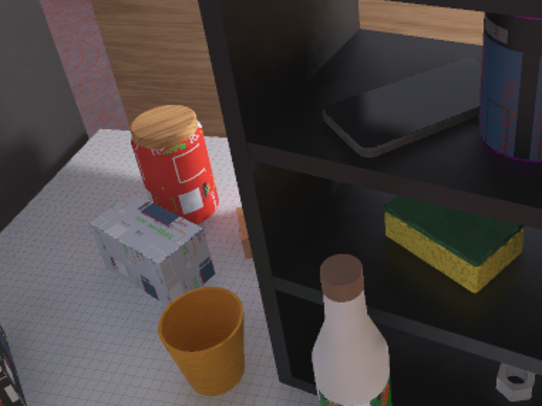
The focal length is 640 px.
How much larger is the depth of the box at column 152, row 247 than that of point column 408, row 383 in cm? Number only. 11.6
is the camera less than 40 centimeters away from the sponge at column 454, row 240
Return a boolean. False
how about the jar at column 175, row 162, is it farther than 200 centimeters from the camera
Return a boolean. False
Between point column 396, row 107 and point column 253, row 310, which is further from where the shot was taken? point column 253, row 310
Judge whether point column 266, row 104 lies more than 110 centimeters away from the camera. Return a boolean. False
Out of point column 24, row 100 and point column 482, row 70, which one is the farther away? point column 24, row 100
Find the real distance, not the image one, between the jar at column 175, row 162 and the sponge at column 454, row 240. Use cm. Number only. 39.8
